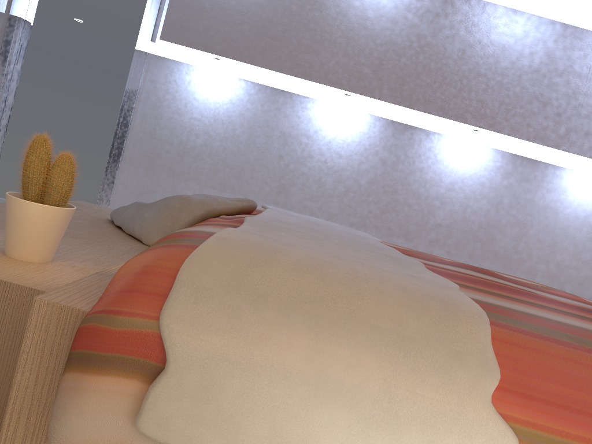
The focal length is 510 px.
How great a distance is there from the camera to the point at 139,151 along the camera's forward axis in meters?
3.75

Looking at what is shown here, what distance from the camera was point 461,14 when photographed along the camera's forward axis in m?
3.49

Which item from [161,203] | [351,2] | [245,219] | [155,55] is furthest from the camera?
[155,55]

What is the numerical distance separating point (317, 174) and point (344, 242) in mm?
2465

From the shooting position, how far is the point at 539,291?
182 centimetres

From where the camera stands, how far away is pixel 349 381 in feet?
2.25

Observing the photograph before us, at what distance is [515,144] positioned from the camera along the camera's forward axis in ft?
12.2

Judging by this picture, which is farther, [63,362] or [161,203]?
[161,203]

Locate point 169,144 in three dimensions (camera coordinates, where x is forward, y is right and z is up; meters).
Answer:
(3.75, -0.92, 0.56)

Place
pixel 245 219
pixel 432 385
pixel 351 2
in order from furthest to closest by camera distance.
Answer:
1. pixel 351 2
2. pixel 245 219
3. pixel 432 385

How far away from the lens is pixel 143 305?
27.3 inches

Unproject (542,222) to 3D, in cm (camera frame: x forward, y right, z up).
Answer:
(378, 182, 0)

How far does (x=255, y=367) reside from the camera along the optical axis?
67 cm

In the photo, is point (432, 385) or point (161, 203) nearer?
point (432, 385)

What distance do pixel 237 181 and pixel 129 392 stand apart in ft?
10.3

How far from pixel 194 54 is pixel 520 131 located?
2.34m

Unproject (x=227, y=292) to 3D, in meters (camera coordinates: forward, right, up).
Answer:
(0.72, -0.10, -0.10)

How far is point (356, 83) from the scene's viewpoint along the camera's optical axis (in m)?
3.51

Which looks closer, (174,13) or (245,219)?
(245,219)

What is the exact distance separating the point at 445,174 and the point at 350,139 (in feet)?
2.46

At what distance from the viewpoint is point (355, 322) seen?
2.40 ft

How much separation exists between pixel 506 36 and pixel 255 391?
352 cm

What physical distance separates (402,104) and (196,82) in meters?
1.48
